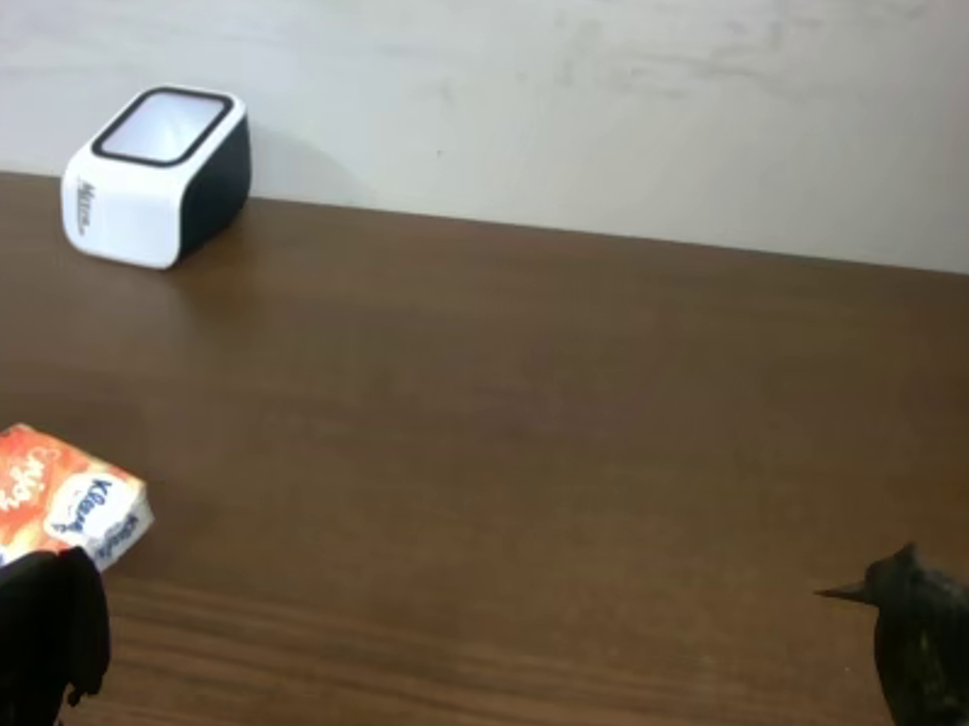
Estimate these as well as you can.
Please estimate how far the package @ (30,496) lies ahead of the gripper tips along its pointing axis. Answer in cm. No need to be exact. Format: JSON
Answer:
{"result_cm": 17}
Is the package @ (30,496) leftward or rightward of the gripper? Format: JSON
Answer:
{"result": "left"}
